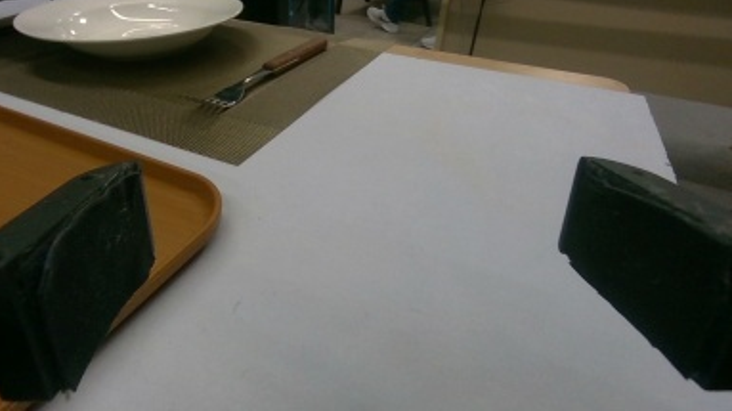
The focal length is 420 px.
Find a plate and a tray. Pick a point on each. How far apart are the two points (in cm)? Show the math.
Plate: at (140, 23), depth ≈ 47.1 cm
Tray: at (0, 157), depth ≈ 24.8 cm
Gap in the image plane ≈ 16.6 cm
Depth gap = 47.1 − 24.8 = 22.3 cm
Distance = √(gap in the image plane² + depth gap²) = √(16.6² + 22.3²) = 27.8 cm
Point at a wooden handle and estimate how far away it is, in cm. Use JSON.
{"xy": [291, 58], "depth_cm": 38.9}
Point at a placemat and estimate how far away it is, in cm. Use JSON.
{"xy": [130, 96], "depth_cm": 33.2}
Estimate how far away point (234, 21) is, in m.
0.52
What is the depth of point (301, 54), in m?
0.40
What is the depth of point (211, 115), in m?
0.31
